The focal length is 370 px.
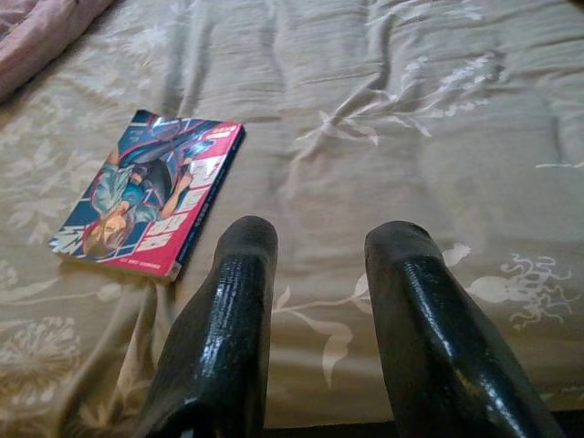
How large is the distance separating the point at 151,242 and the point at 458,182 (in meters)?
0.32

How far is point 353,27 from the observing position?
54.4 cm

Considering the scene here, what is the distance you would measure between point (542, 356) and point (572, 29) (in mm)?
411

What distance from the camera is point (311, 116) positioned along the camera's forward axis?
1.501 feet

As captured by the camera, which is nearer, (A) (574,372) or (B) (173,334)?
(B) (173,334)

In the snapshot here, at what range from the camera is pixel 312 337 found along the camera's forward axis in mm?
325

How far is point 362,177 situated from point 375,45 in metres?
0.24

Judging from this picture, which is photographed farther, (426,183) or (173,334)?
(426,183)

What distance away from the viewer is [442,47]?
1.599 feet

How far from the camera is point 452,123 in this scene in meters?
0.41

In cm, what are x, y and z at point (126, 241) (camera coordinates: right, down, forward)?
(-18.1, 2.3, 38.7)

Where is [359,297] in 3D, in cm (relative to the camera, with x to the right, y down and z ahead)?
(5.6, 7.0, 32.5)

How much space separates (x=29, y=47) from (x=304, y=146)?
1.721 feet

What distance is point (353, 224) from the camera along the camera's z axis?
0.36 metres

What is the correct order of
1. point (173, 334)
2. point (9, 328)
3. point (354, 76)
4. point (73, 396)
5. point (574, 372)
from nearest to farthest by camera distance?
1. point (173, 334)
2. point (574, 372)
3. point (73, 396)
4. point (9, 328)
5. point (354, 76)

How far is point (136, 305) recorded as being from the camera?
357 millimetres

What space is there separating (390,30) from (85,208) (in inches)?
18.75

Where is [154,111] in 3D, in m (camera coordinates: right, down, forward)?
(-0.198, -0.152, 0.508)

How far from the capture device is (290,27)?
0.57 metres

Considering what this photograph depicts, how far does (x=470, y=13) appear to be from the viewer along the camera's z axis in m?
0.52

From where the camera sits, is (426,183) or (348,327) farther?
(426,183)

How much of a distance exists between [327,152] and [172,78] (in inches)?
11.29

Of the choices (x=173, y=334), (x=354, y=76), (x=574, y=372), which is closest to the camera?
(x=173, y=334)
